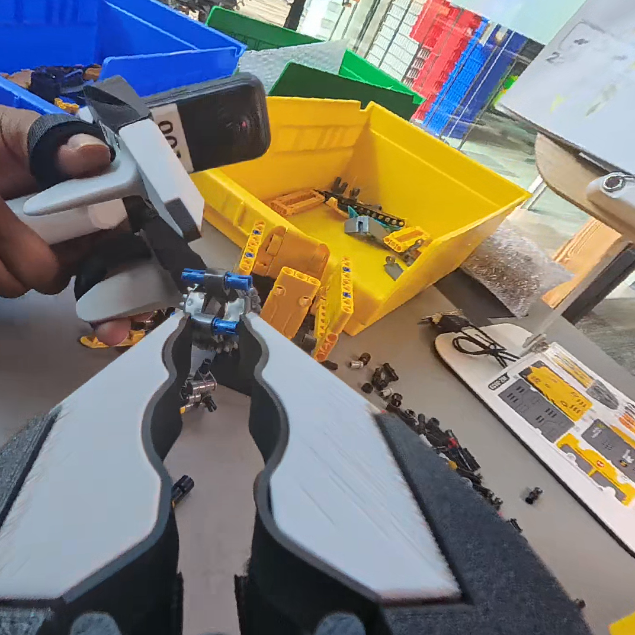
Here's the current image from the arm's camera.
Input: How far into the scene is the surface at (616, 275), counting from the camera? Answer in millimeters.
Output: 2009 millimeters
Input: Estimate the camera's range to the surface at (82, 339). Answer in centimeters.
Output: 26.4 centimeters
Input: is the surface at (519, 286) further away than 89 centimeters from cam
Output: No
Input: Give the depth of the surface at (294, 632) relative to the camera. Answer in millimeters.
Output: 182 millimeters
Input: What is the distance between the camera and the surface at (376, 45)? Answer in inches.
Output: 213.6 inches
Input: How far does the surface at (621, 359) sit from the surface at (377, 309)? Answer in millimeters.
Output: 2628 millimeters
